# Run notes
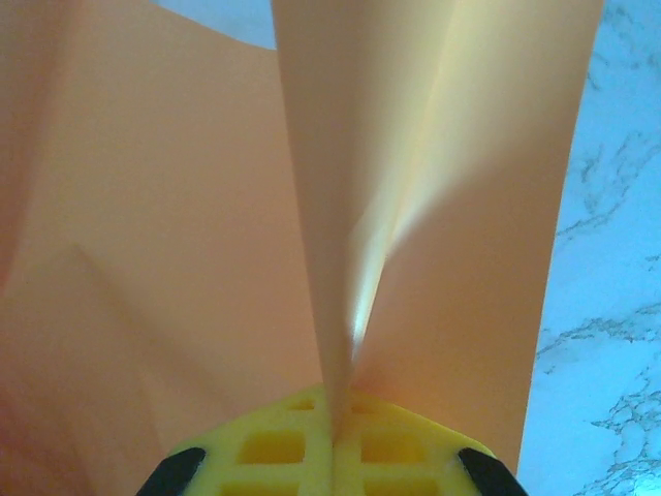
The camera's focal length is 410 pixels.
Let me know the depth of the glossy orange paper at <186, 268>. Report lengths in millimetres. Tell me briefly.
The depth is 209 millimeters.
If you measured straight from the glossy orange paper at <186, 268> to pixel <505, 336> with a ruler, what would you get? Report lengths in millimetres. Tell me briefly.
174 millimeters
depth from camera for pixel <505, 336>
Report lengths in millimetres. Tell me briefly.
The camera is 220 millimeters from pixel <505, 336>.
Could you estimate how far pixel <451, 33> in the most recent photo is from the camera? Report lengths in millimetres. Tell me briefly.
Somewhere near 194 millimeters.
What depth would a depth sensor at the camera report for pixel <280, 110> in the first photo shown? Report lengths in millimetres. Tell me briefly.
That's 198 millimeters.
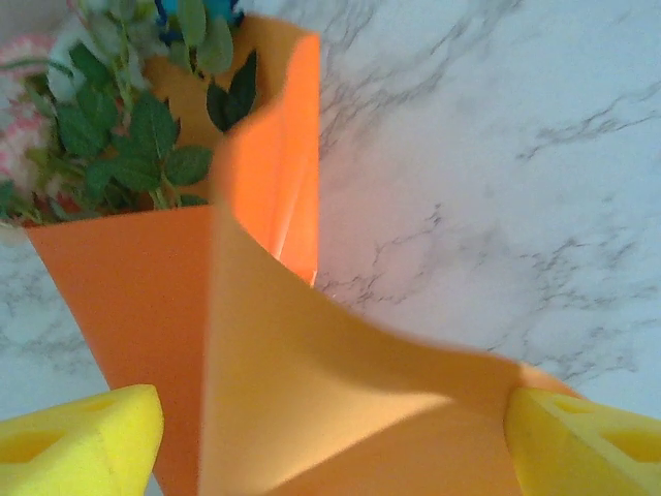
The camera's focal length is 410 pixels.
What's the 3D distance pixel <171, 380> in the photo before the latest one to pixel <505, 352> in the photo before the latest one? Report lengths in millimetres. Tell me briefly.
roughly 182 millimeters
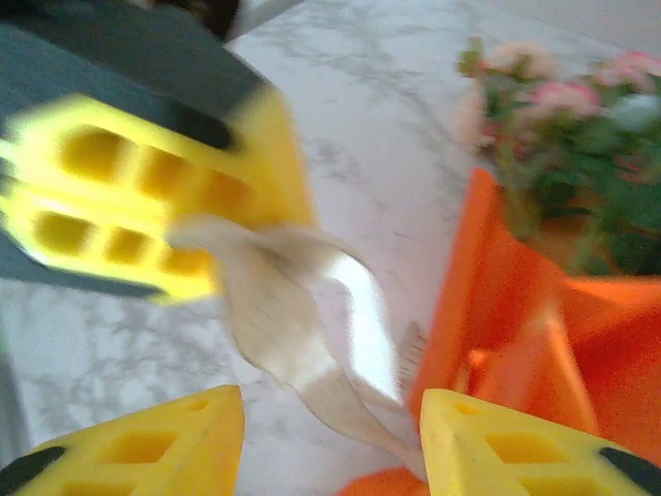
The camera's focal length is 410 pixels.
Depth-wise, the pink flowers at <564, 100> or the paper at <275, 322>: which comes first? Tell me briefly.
The paper is in front.
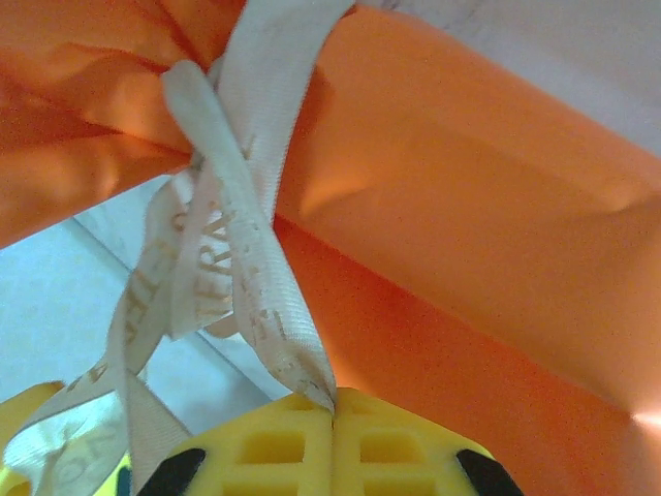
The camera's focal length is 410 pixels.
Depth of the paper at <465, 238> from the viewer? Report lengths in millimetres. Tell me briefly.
85 millimeters or so.
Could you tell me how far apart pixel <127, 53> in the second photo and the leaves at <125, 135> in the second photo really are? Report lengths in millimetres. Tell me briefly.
About 73 millimeters, straight-line.
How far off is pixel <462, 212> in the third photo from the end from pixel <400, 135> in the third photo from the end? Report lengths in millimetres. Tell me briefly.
Best guess: 74 millimeters.
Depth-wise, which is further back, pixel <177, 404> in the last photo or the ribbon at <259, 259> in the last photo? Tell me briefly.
Farther: pixel <177, 404> in the last photo
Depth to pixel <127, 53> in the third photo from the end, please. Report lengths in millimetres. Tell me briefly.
About 336 millimeters from the camera.
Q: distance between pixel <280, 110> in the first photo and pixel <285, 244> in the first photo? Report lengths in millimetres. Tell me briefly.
Best guess: 66 millimeters.
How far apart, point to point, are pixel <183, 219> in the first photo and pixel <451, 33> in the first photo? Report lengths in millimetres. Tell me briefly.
Approximately 160 millimeters.
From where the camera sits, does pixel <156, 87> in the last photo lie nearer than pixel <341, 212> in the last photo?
No
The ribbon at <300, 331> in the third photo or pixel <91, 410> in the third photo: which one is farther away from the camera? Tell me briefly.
Pixel <91, 410> in the third photo is the more distant one.
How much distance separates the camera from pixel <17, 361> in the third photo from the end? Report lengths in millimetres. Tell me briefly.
The camera is 411 millimeters from pixel <17, 361> in the third photo from the end.
